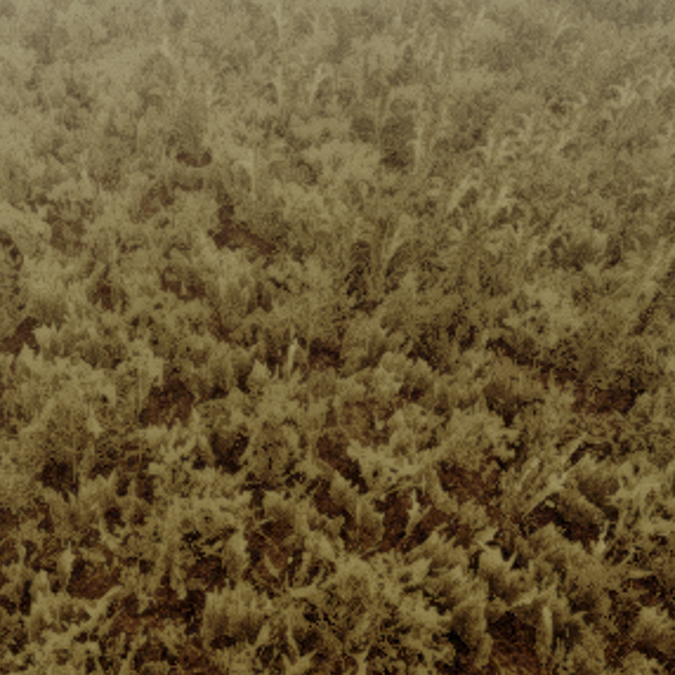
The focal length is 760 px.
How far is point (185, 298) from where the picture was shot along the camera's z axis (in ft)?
18.1

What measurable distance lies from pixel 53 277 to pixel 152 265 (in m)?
0.72

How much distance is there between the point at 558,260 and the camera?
634cm

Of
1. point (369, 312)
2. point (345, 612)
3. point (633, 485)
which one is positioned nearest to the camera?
point (345, 612)

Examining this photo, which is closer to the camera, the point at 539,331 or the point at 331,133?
the point at 539,331

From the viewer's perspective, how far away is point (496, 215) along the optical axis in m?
5.97

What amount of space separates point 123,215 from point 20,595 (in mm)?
2974

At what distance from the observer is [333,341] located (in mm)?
5309

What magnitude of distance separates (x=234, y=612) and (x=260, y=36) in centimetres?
637

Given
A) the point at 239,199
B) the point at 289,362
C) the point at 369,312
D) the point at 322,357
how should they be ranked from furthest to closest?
the point at 239,199 > the point at 369,312 > the point at 322,357 > the point at 289,362

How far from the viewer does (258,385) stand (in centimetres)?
457

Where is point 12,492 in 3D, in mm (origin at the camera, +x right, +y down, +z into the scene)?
(-1806, 856, 4050)

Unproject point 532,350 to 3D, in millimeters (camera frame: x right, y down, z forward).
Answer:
(1285, 59, 5533)

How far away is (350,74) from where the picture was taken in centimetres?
746

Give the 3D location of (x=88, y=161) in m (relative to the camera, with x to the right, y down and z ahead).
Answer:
(-2.15, -1.52, 6.14)

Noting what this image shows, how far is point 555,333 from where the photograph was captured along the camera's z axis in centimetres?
519

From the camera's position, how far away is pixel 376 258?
17.9 ft

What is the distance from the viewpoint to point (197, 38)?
25.7 feet

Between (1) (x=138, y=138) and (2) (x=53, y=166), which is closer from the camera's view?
(2) (x=53, y=166)

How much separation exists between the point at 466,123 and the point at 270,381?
396 cm

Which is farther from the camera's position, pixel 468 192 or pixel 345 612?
pixel 468 192

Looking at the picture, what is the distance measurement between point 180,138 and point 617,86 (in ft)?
13.3

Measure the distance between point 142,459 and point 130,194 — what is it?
8.42ft
